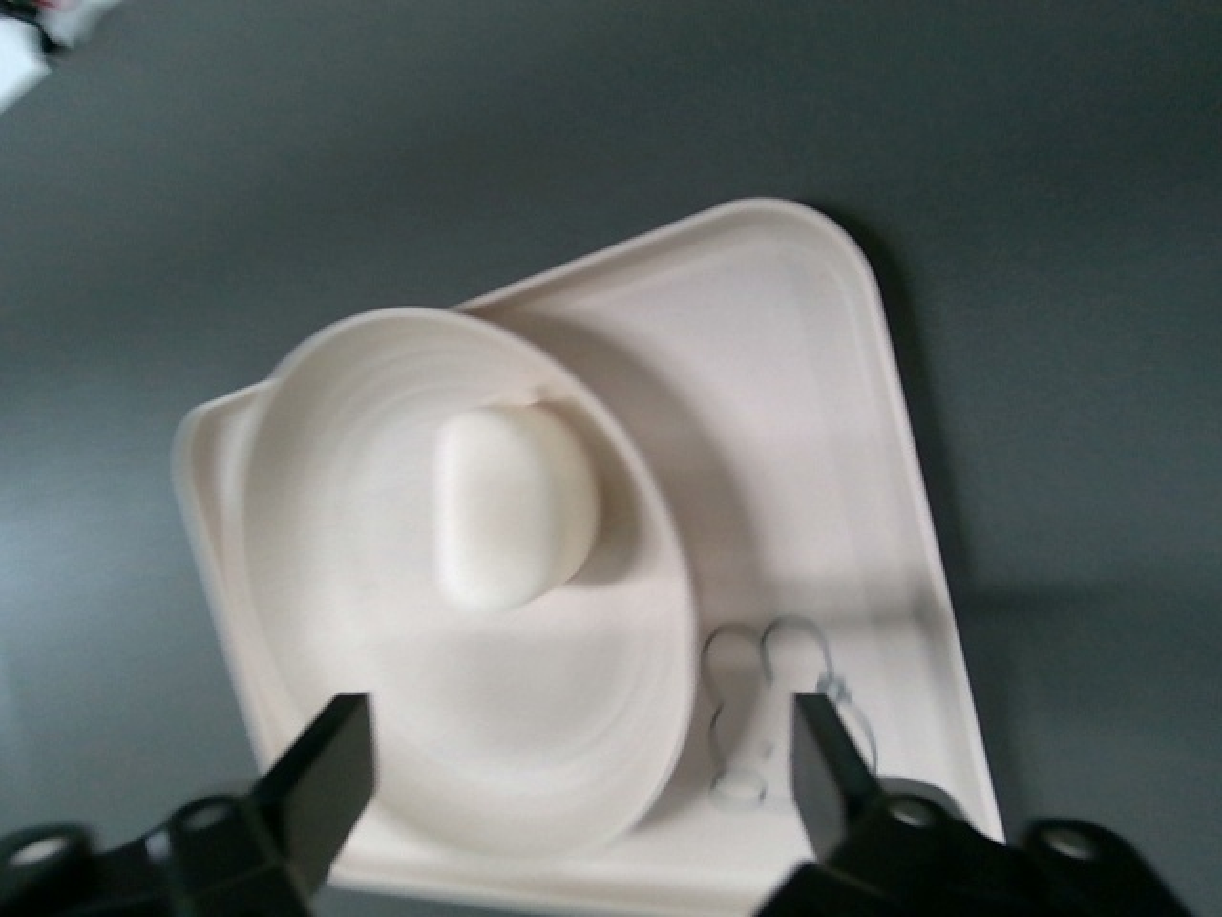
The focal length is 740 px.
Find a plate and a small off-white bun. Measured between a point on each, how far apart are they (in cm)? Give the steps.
Plate: at (531, 721), depth ~ 27.3 cm
Small off-white bun: at (516, 530), depth ~ 22.0 cm
Difference in the image plane ~ 7.6 cm
Depth difference = 27.3 - 22.0 = 5.3 cm
Straight-line distance = sqrt(difference in the image plane**2 + depth difference**2) = sqrt(7.6**2 + 5.3**2) = 9.3 cm
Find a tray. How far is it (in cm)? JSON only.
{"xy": [728, 333], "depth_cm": 21.9}
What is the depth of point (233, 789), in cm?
35.7
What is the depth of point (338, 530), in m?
0.295
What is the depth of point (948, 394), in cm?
19.7
